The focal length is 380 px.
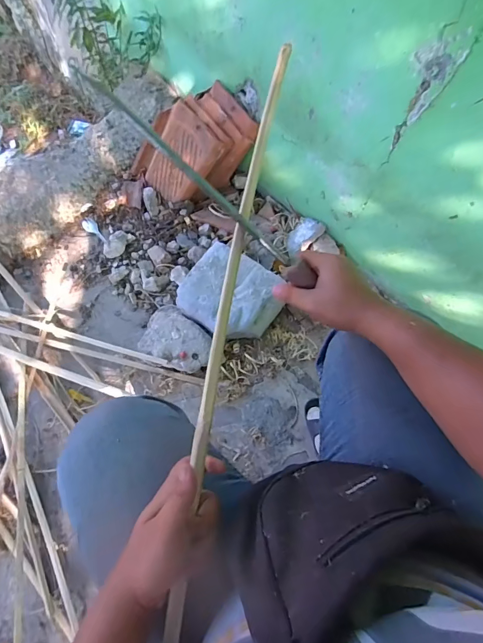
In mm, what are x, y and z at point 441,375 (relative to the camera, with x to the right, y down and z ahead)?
(190, 50, 376)

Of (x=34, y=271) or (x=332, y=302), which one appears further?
(x=34, y=271)

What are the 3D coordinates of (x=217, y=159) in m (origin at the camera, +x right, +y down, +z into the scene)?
(-0.063, -0.412, 0.939)

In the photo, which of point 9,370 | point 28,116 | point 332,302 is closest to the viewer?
point 332,302

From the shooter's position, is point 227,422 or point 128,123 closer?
point 227,422

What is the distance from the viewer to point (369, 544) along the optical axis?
293mm

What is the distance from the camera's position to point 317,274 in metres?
0.447

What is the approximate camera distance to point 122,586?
0.326m

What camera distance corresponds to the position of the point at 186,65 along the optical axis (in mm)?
988

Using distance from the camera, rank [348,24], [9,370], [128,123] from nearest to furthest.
[348,24] → [9,370] → [128,123]

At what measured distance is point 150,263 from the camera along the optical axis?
98.7cm

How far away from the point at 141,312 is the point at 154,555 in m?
0.691

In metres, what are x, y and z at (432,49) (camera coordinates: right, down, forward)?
(0.274, -0.394, 0.544)

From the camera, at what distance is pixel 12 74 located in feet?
5.956

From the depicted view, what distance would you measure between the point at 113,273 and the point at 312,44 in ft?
2.220

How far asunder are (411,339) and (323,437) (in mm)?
187

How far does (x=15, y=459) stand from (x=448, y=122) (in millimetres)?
994

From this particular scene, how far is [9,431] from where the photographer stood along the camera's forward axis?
0.804 m

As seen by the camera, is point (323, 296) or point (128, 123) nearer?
point (323, 296)

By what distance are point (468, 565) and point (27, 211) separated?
3.705 ft

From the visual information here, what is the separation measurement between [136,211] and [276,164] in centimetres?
41.3

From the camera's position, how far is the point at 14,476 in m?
0.753

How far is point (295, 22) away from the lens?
675mm
